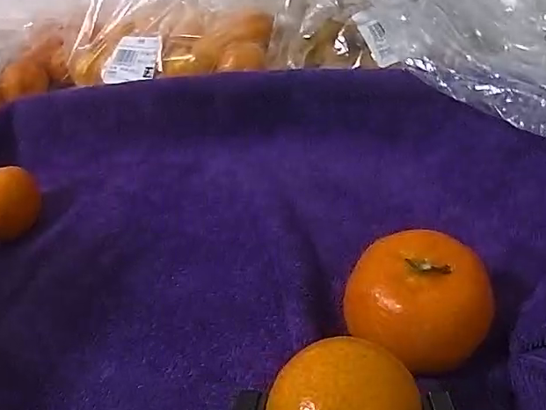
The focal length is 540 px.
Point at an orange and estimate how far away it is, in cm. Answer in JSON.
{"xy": [418, 295], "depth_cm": 14.0}
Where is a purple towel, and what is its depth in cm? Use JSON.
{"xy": [57, 367], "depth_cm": 17.7}
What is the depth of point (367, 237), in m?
0.202
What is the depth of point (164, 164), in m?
0.263
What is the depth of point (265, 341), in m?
0.174
